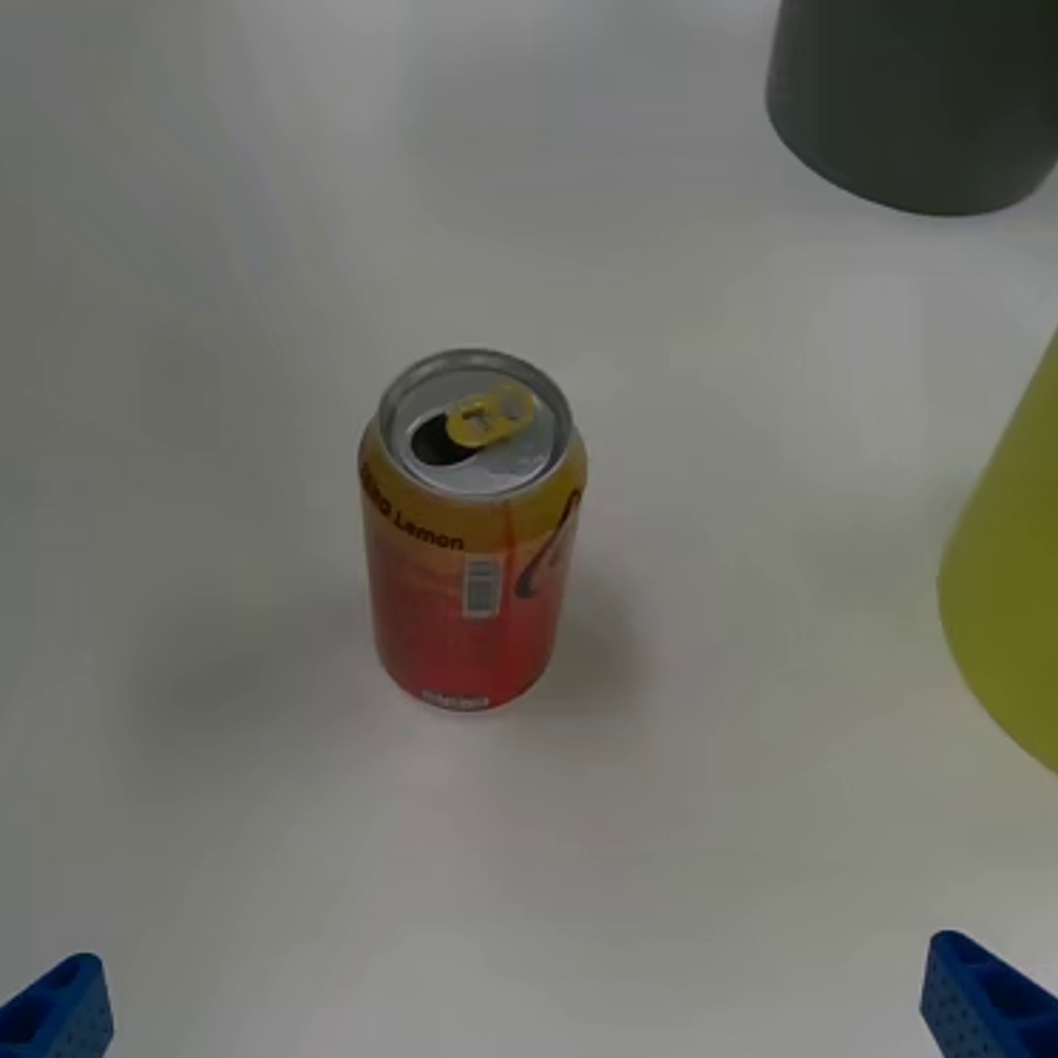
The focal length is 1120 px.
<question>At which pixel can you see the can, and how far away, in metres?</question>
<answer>x=475, y=534, 0.301 meters</answer>
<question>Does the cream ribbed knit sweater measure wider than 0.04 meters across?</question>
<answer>Not in view</answer>
